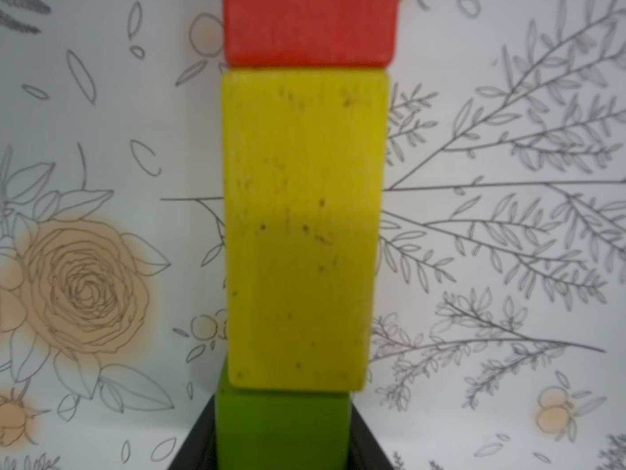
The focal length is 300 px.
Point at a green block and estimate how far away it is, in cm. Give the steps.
Location: (283, 434)
Edges: (216, 433), (349, 433)
Apparent span = 349 - 216 = 133 px
Physical span ~ 3.0 cm
Distance = focal length * physical span / apparent span = 300 * 3.0 / 133 = 6.8 cm
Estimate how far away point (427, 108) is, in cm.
7.9
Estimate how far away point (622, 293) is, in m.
0.088
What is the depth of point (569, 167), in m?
0.081
